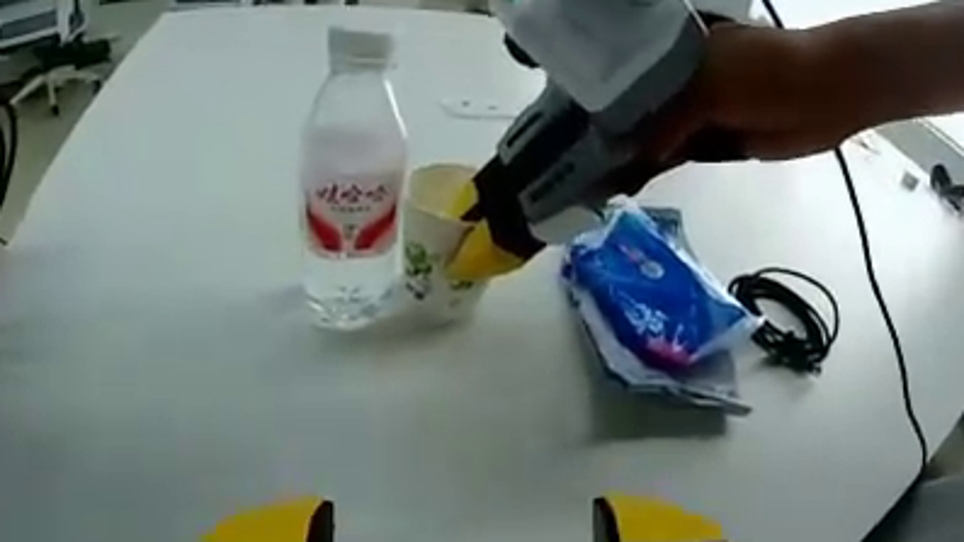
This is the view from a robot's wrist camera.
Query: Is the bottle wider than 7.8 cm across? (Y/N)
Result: N
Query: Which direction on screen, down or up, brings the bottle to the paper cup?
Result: down
